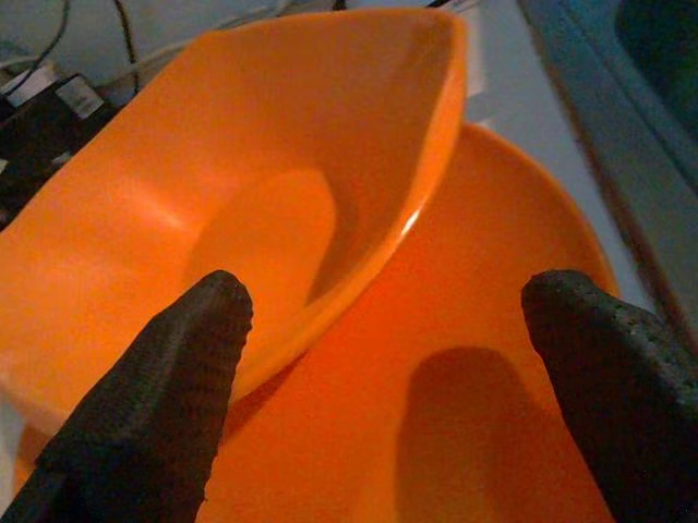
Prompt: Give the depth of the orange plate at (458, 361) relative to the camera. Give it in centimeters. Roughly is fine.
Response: 12 cm.

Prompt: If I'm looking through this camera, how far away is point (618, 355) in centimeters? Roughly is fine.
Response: 7 cm.

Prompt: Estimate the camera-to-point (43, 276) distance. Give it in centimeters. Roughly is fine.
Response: 19 cm.

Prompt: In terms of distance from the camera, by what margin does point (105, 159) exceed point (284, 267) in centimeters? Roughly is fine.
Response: 3 cm.

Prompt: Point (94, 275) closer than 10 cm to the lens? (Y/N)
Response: N.

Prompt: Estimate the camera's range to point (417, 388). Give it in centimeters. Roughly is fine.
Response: 12 cm.

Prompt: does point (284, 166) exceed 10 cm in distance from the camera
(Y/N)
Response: Y.

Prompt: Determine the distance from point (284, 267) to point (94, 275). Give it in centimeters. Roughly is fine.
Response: 9 cm.

